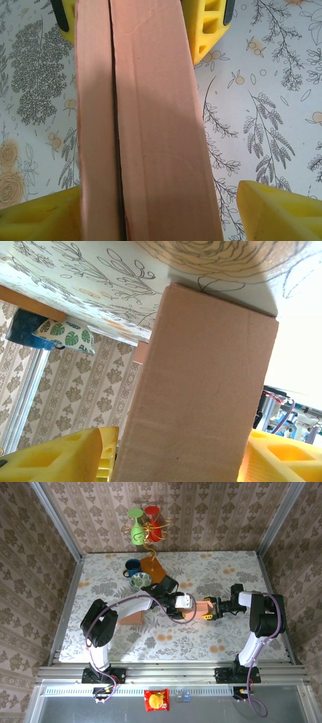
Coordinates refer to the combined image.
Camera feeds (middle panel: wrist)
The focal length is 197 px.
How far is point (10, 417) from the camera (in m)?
0.80
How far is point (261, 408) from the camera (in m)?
0.54
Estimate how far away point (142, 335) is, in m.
0.29
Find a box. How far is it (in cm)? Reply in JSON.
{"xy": [196, 392], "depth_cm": 6.6}
